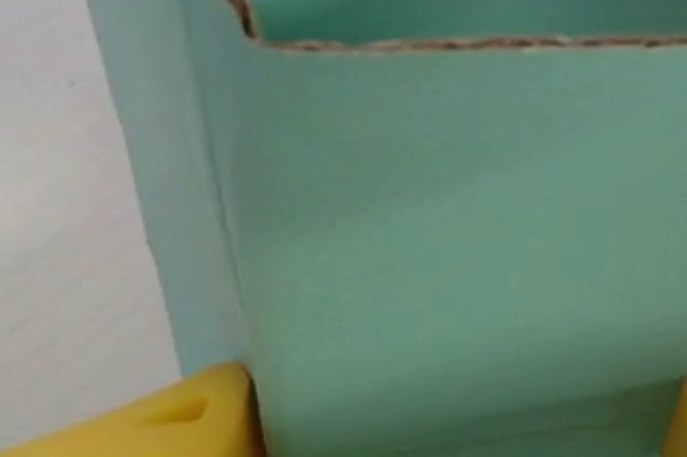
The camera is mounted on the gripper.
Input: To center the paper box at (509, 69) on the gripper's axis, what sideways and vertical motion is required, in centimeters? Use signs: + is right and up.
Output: (+0.1, +4.9)
